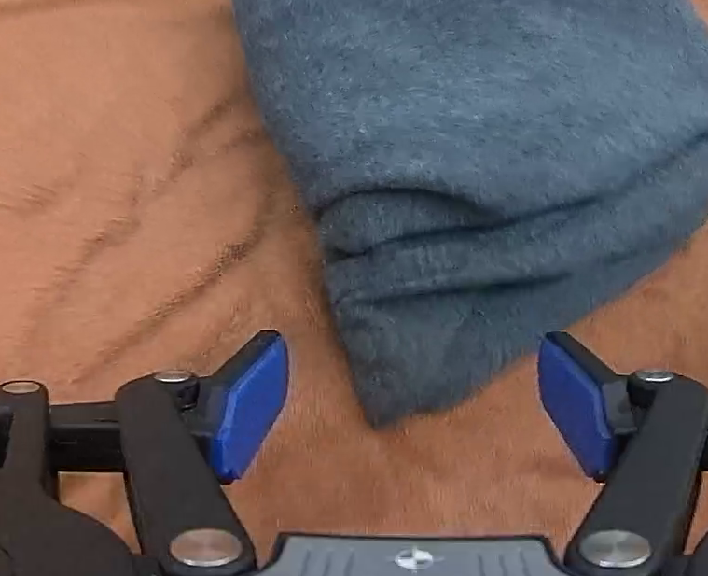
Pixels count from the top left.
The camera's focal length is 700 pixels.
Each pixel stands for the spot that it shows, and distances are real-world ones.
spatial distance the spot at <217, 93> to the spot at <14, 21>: 101 mm
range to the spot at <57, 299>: 213 mm
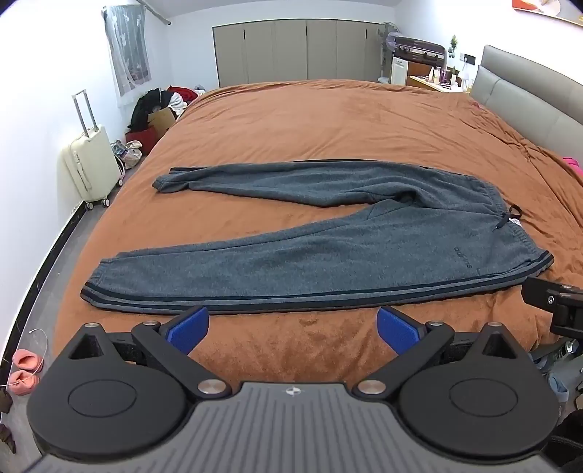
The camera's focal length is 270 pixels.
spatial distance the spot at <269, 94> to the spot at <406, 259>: 1102 mm
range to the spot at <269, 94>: 1171 mm
